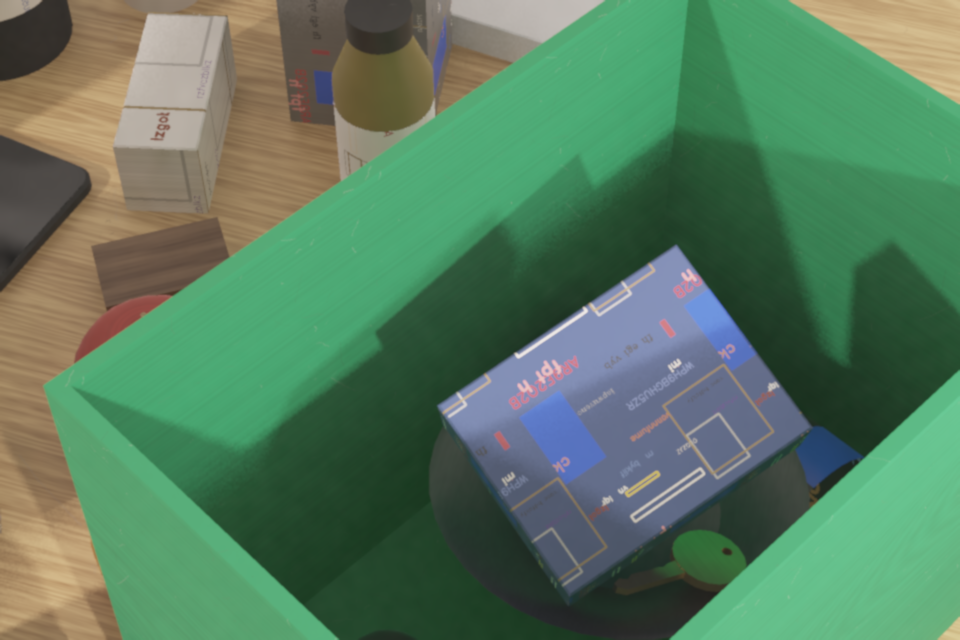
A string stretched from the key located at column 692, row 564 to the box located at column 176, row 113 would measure 37.5cm.
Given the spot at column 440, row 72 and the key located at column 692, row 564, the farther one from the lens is the spot at column 440, row 72.
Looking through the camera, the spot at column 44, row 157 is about 92.2cm away.
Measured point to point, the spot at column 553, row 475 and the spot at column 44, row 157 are 41.1cm apart.
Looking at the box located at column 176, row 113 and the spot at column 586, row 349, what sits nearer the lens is the spot at column 586, row 349.
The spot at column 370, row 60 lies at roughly 81.3cm from the camera.
